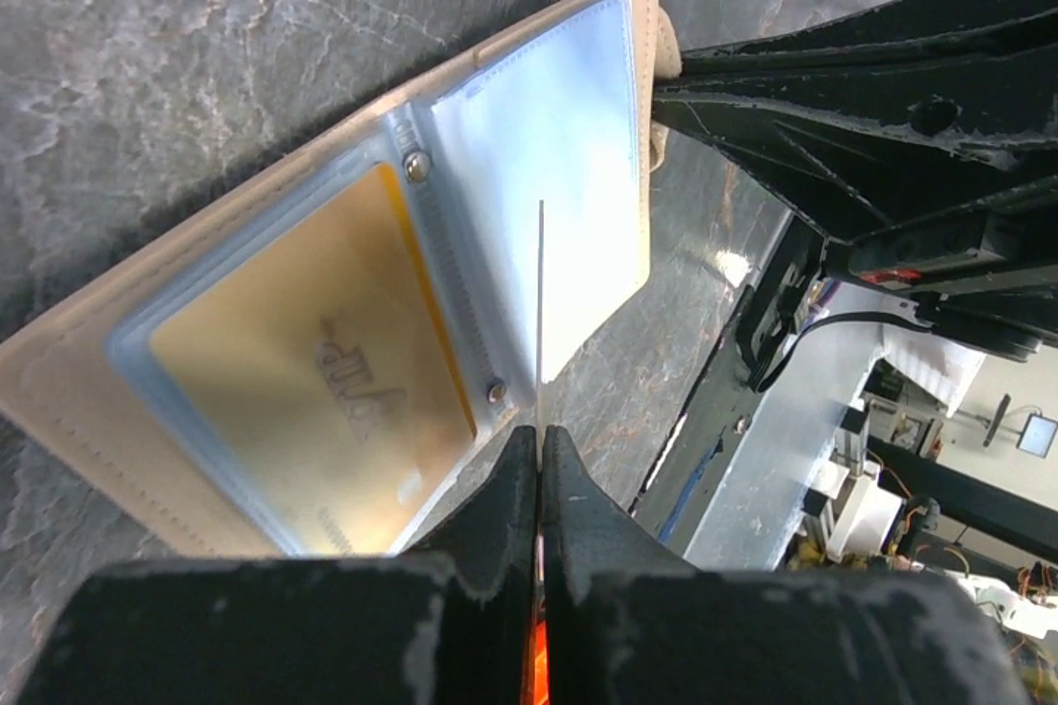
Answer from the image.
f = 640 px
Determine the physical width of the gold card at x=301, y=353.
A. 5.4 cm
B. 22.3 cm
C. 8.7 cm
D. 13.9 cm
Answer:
A.
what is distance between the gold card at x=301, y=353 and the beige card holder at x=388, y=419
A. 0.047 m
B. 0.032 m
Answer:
B.
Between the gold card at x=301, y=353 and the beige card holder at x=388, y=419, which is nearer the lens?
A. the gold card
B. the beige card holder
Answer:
A.
